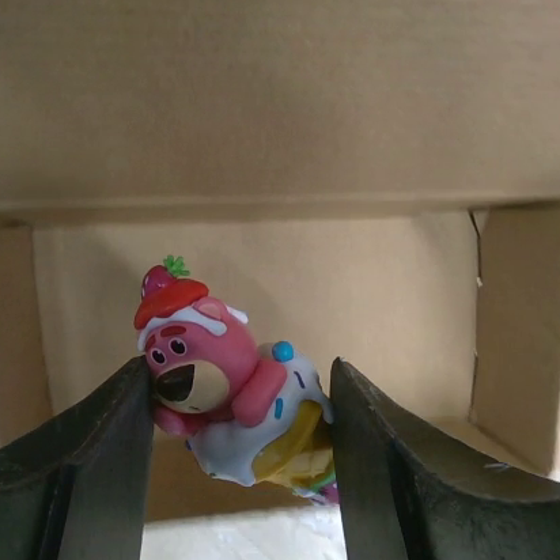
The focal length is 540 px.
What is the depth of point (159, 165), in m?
0.131
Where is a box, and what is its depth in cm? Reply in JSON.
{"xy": [294, 132], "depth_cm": 11.8}
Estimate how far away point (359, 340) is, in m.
0.238
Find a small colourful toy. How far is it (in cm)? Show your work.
Position in the image: (248, 404)
Edges: (191, 452), (279, 341)
Size in the image = √((279 − 191)² + (452 − 341)²) = 142 px
Real size ≈ 3.6 cm
Depth = focal length × real size / size in the image = 540 × 3.6 / 142 = 13.7 cm
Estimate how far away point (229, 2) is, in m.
0.076
